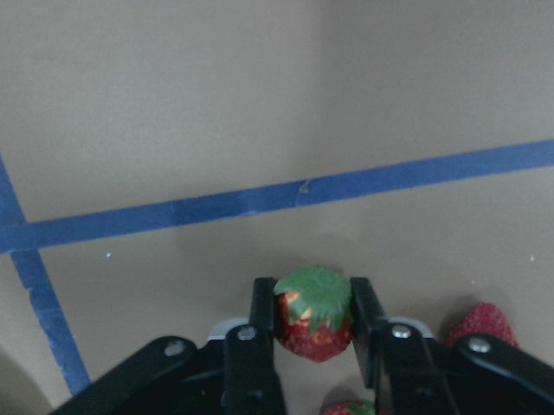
Distance of the spot at (262, 233) from the lens, in mm? No need to be exact. Answer: From where the picture was taken, the spot at (262, 233) is about 145 millimeters away.
200 millimeters: is the spot at (78, 165) farther than that from the camera? Return a boolean. Answer: false
Could you check if the spot at (519, 323) is closer to the camera than 100 millimeters? Return a boolean. Answer: false
Is the spot at (236, 100) located more distant from the camera compared to the spot at (154, 357)? Return a boolean. Answer: true
So how far away from us is the spot at (125, 230) in this picture, in mm? No need to be exact. Answer: Relative to the camera, the spot at (125, 230) sits at a depth of 140 millimeters.
Estimate the camera's range to the spot at (463, 86). (Unit: mm) No need to be exact. Answer: The camera is separated from the spot at (463, 86) by 133 millimeters.
Judging from the image, how far is the spot at (463, 86) from the spot at (262, 233), in mm? No need to be exact. Answer: In the real scene, the spot at (463, 86) and the spot at (262, 233) are separated by 84 millimeters, point to point.
